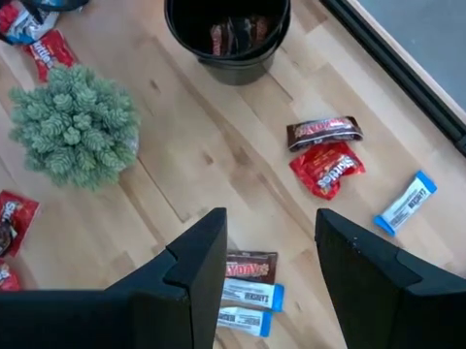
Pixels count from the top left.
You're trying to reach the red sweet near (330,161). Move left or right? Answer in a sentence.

The red sweet near (330,161) is positioned to the gripper's right.

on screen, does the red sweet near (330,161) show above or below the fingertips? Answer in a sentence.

In the image, the red sweet near (330,161) is above the fingertips.

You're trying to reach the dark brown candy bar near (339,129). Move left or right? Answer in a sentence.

The dark brown candy bar near (339,129) is positioned to the gripper's right.

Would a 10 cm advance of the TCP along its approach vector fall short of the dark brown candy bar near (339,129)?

Yes.

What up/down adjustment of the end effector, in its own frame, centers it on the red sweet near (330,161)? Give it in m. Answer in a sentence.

The gripper's vertical error to the red sweet near (330,161), expressed in its own frame, is 0.079 m down.

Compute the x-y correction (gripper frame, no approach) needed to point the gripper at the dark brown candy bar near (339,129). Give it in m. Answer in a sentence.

To center the dark brown candy bar near (339,129) on the tool axis, the gripper moves 0.107 m to the right and 0.037 m down.

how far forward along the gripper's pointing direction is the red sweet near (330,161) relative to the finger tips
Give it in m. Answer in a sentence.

The along-axis distance from the fingertips to the red sweet near (330,161) works out to 0.305 m.

